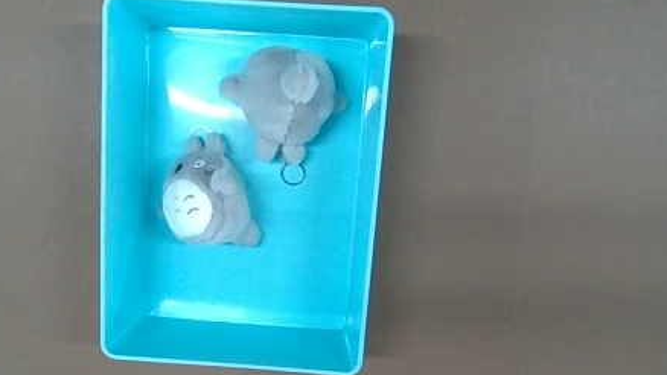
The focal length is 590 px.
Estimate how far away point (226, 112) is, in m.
0.600
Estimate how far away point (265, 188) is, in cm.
61.3
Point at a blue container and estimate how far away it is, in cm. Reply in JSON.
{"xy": [282, 305], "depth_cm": 63.6}
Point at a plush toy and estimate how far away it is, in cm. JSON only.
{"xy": [203, 197], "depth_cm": 54.0}
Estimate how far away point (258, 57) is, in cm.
53.0
